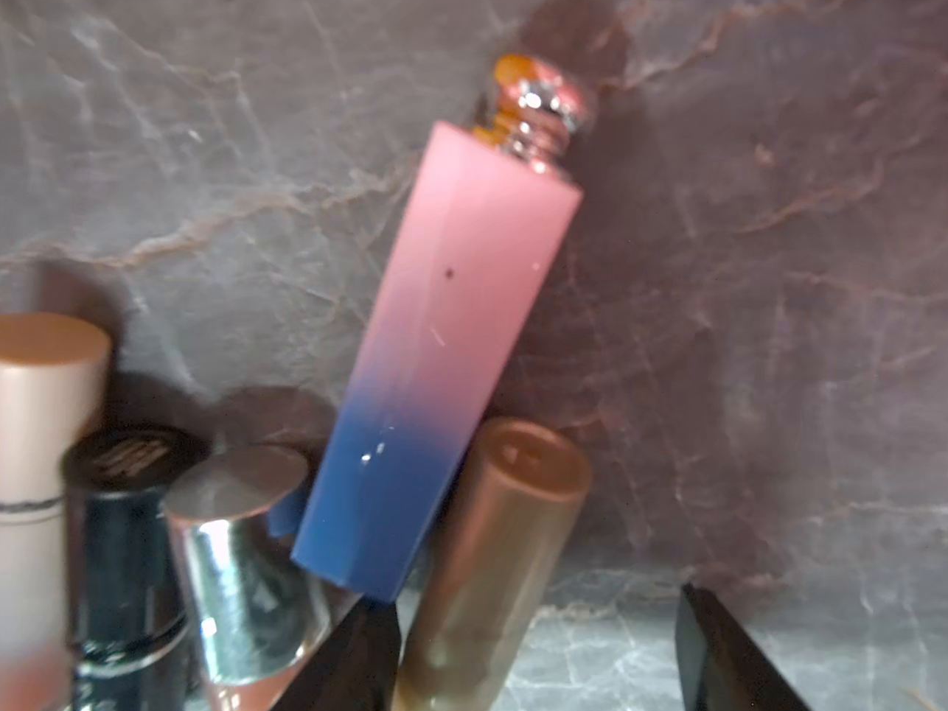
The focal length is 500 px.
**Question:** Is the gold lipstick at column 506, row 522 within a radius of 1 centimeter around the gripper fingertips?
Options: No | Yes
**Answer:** No

